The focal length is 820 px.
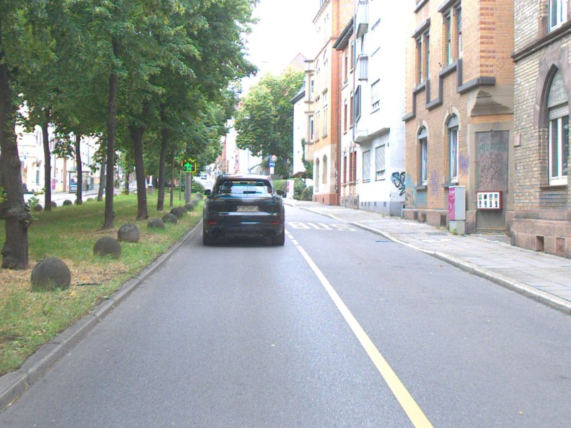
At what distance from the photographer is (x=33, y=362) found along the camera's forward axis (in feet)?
21.4

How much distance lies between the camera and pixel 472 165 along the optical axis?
24278mm

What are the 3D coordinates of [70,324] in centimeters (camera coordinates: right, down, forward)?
(-208, 102, 794)

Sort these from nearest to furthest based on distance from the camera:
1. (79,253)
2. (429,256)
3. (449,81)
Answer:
(79,253) < (429,256) < (449,81)

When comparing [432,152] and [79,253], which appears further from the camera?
[432,152]

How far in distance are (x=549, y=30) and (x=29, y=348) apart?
15.1 m

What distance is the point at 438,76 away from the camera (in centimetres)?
2834

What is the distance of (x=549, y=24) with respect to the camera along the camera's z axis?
18.5m

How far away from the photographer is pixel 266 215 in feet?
61.0

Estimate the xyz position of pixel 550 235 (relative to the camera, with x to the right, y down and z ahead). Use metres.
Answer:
(5.80, 0.45, 17.91)

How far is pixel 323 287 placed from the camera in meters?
12.0

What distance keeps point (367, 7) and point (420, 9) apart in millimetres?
10360

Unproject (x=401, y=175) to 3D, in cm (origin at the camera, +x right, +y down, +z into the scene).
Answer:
(522, -164, 3680)

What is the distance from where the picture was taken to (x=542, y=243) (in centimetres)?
1863

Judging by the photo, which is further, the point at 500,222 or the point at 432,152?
the point at 432,152

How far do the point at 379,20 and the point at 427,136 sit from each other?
34.2 ft

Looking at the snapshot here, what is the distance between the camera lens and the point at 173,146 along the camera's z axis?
1670 inches

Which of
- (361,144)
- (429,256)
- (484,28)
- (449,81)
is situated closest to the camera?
(429,256)

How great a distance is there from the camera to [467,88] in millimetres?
24243

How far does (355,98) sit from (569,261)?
2972 centimetres

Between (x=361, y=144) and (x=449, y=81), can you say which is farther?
(x=361, y=144)

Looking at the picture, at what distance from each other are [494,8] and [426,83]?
623 centimetres

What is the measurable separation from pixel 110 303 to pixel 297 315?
2.19 meters
